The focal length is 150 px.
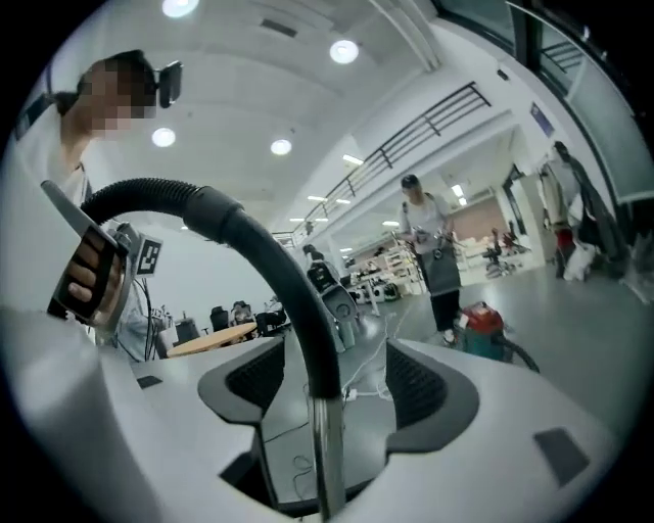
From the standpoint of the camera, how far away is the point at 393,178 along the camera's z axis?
2.988 m

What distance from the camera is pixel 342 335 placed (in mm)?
2106

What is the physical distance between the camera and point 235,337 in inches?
46.24

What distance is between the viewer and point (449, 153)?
2084 millimetres

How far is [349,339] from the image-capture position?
6.845ft

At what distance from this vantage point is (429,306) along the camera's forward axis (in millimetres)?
2415
